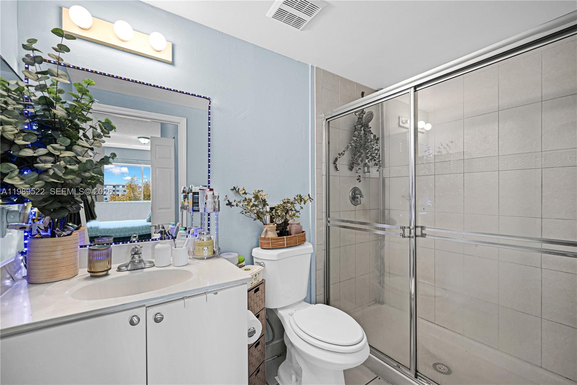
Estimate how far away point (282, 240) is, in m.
1.613
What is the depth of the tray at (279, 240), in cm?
165.5
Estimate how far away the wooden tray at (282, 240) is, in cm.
165.5
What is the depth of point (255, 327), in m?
1.048
